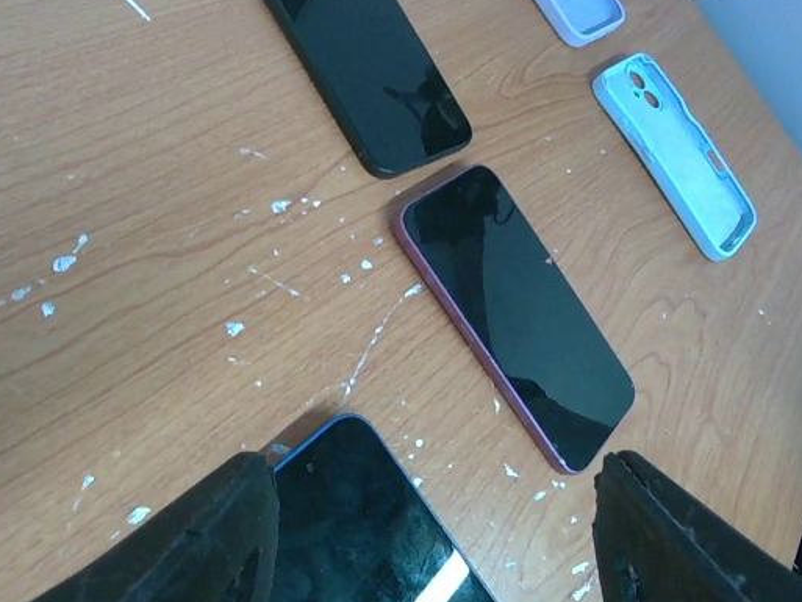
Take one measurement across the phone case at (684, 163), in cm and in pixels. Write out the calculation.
True size ≈ 15.4 cm
Opposite edges: (616, 64), (740, 245)
Size in the image = √((740 − 616)² + (245 − 64)²) = 219 px
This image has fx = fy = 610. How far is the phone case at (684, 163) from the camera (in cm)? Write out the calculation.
Depth = focal length × true size ÷ size in the image = 610 × 15.4 ÷ 219 = 42.9 cm
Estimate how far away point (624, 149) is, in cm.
40.6
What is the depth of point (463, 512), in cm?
24.6
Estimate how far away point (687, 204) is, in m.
0.402
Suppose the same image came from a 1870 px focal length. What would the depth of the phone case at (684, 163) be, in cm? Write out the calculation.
Depth = focal length × true size ÷ size in the image = 1870 × 15.4 ÷ 219 = 131.5 cm
